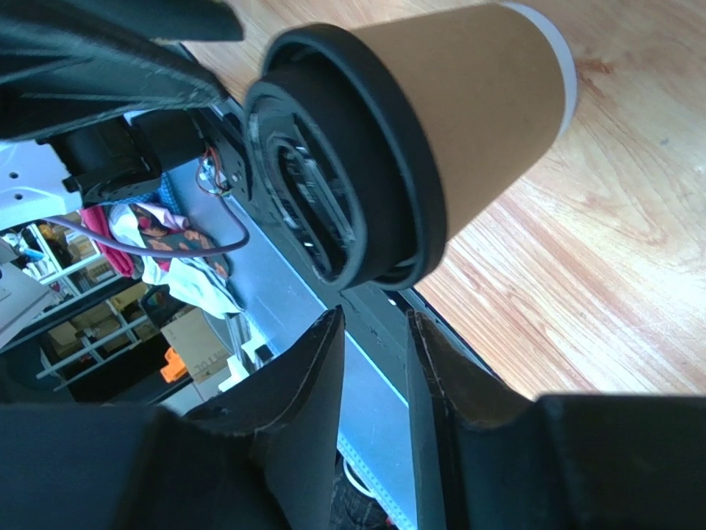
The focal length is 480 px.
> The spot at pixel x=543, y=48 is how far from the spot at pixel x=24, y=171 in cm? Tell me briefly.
About 43.7 cm.
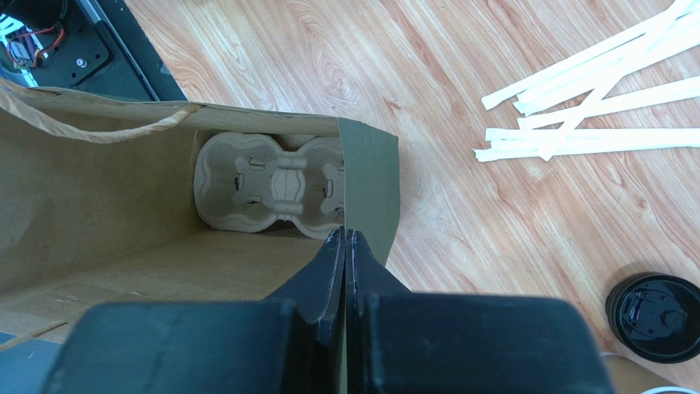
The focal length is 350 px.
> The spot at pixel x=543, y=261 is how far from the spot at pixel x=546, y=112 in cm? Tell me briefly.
About 16.7 cm.
